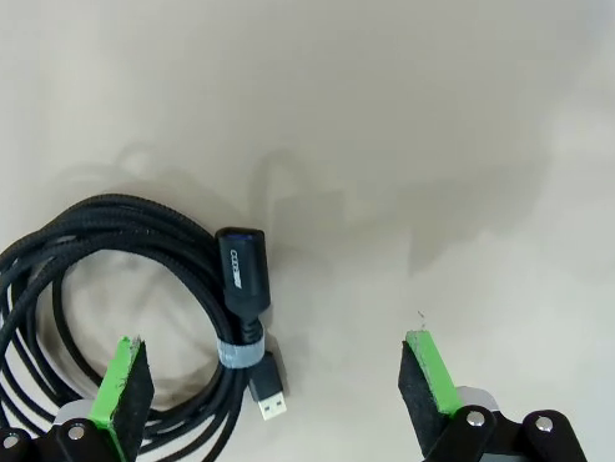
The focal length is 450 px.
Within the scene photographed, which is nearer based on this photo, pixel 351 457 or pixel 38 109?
pixel 38 109

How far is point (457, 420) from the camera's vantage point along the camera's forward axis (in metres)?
0.098

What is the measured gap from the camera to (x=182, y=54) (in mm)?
152

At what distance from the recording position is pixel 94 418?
9.7 centimetres

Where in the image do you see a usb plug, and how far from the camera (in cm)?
(267,390), 19.2 cm

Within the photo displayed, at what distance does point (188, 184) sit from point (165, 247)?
27 mm

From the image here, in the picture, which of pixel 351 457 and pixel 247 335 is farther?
pixel 351 457

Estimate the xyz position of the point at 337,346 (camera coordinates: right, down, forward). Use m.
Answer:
(0.014, 0.051, 0.196)

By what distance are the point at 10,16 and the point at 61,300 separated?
5.02 inches

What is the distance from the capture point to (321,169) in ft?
0.554

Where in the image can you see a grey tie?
(242, 352)

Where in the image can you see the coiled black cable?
[79, 309]

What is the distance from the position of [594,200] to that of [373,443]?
16.2cm

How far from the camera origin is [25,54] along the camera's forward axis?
14.8 centimetres

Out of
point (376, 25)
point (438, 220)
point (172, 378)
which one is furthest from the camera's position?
point (172, 378)

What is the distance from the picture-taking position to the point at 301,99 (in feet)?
0.524

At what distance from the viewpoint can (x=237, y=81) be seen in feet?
0.514

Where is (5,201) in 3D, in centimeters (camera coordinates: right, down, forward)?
(-13.3, -1.3, 16.8)

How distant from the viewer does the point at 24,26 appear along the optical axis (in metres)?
0.144

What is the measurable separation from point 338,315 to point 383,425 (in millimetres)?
72
